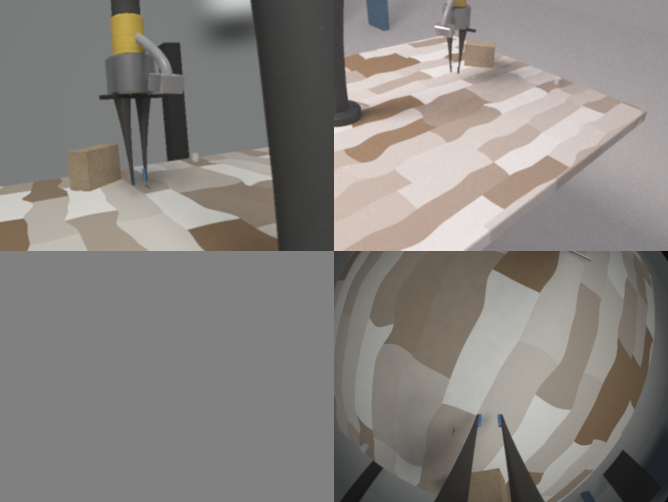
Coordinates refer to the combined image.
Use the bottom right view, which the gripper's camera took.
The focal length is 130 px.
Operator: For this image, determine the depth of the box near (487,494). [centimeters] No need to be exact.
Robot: 13 cm
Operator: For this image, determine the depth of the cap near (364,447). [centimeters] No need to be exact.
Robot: 13 cm
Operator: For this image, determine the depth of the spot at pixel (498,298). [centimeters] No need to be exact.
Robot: 13 cm
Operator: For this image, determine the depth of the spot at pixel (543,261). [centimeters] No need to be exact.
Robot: 12 cm
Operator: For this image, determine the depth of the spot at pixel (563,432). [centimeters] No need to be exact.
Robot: 17 cm
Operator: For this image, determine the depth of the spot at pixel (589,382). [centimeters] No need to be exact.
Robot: 16 cm
